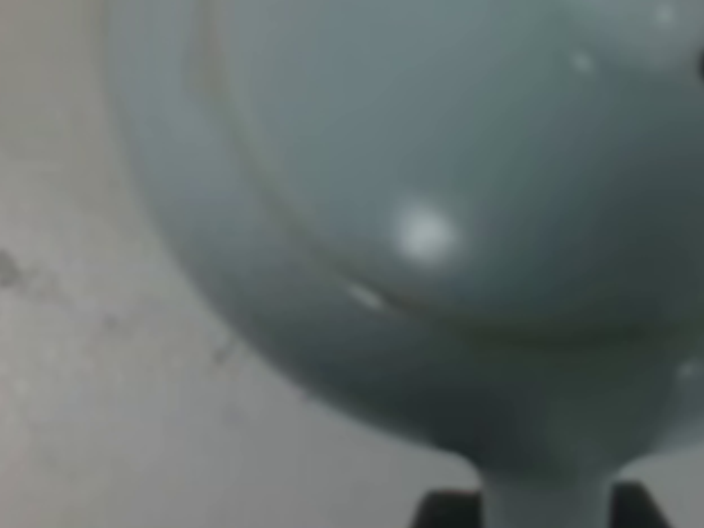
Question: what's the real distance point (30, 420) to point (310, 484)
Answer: about 3.6 centimeters

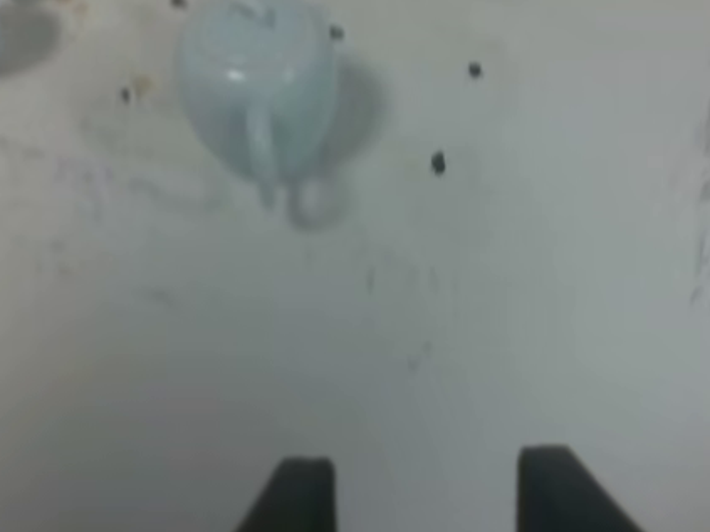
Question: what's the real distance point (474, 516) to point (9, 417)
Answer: about 18.5 centimeters

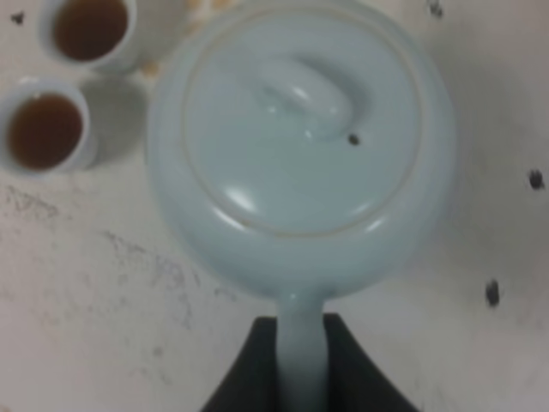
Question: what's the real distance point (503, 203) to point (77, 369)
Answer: about 24.3 centimeters

